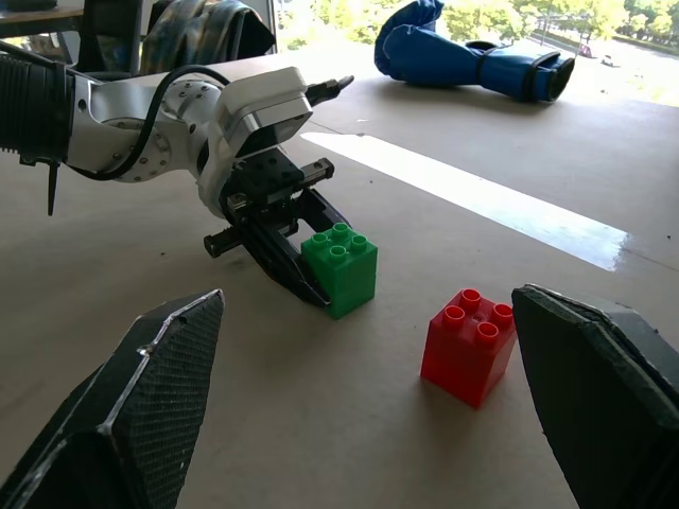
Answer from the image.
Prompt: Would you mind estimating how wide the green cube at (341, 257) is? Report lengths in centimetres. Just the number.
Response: 3.6

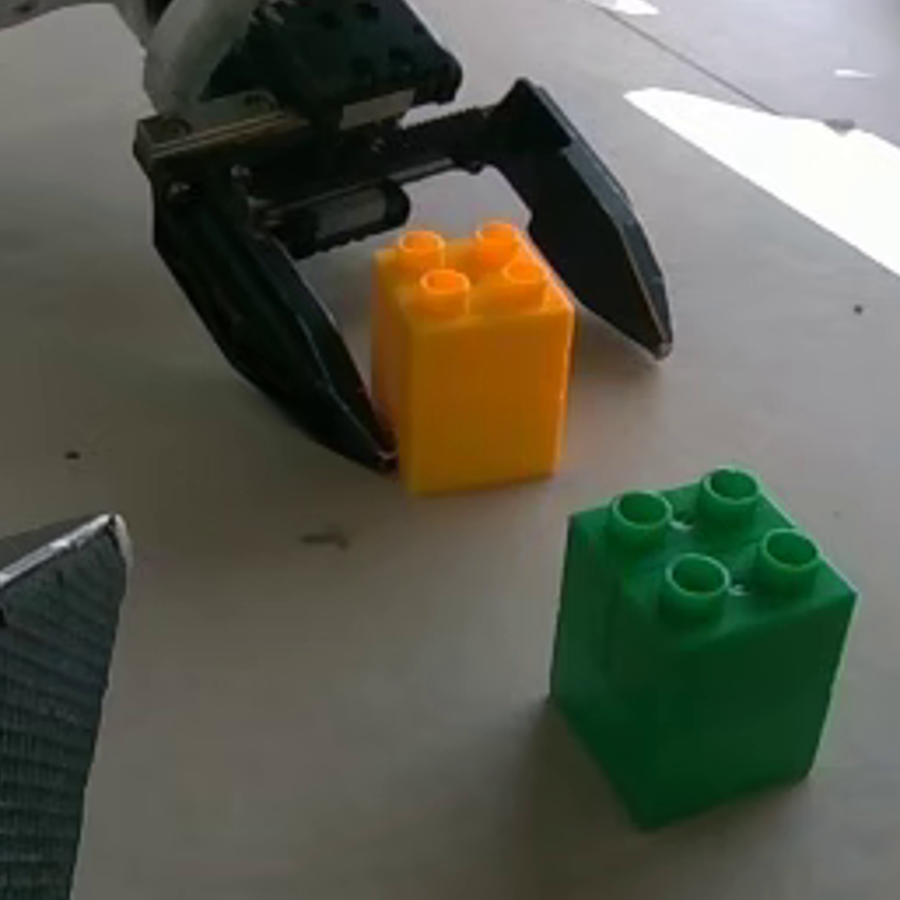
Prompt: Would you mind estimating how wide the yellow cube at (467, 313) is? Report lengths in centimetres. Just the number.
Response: 3.7

